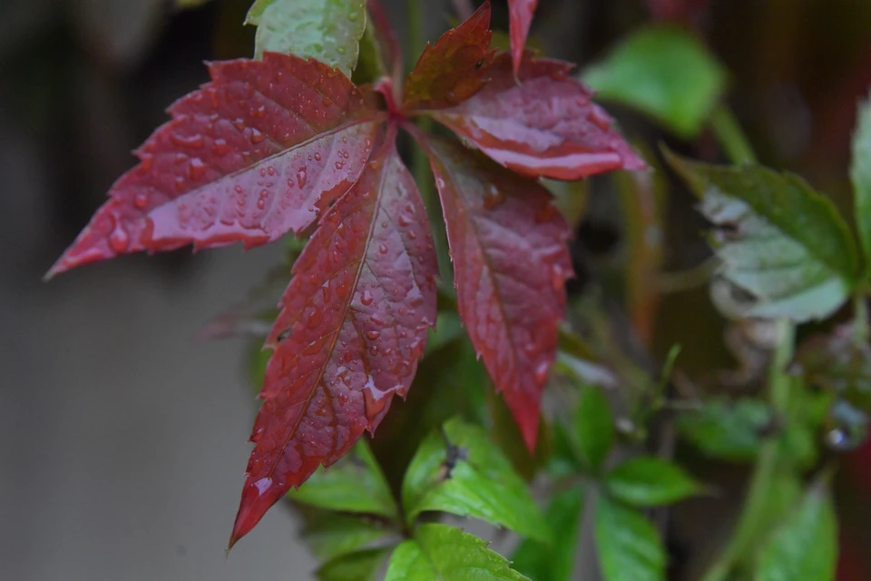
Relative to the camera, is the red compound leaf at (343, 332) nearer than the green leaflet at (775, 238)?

Yes.

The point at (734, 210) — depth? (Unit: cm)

19.9 cm.

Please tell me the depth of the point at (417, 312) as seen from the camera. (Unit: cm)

15.6 cm.

